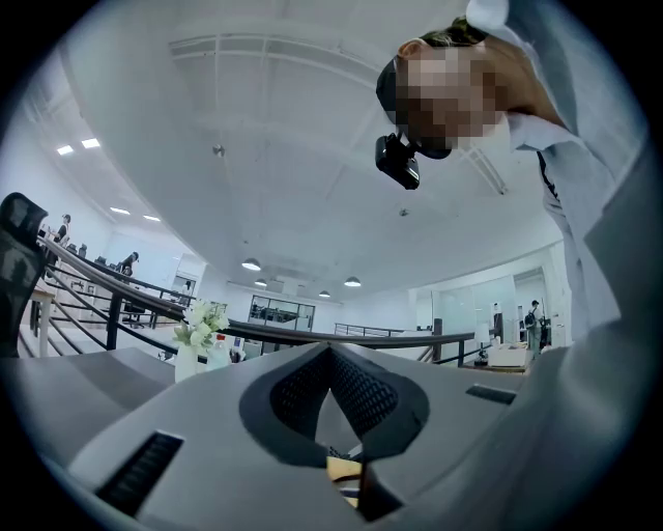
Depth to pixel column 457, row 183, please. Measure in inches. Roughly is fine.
Maybe 88 inches.
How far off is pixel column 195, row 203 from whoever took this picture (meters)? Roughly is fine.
Close to 2.67 meters.
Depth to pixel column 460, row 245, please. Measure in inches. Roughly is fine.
109 inches or so.
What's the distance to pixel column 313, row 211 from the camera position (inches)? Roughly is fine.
Its depth is about 143 inches.
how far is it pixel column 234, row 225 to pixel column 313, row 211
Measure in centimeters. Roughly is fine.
260 centimeters
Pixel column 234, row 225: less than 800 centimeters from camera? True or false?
true
